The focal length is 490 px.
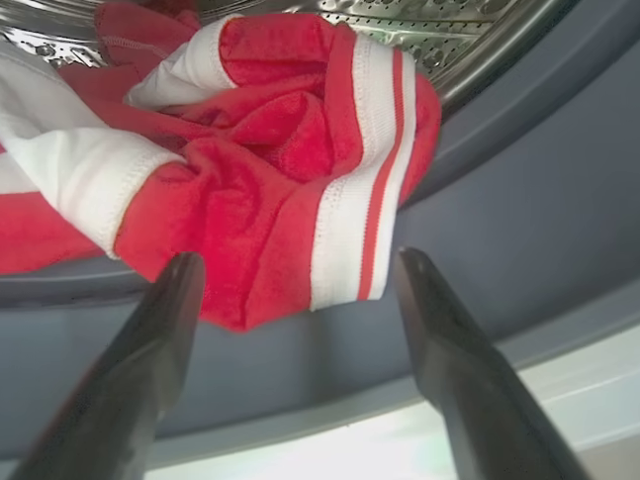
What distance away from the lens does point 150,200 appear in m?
0.125

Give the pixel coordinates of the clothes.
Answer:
(257, 136)

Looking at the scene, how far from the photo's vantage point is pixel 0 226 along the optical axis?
13.8cm

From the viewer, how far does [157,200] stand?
0.408 feet

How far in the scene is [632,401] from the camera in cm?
15.3
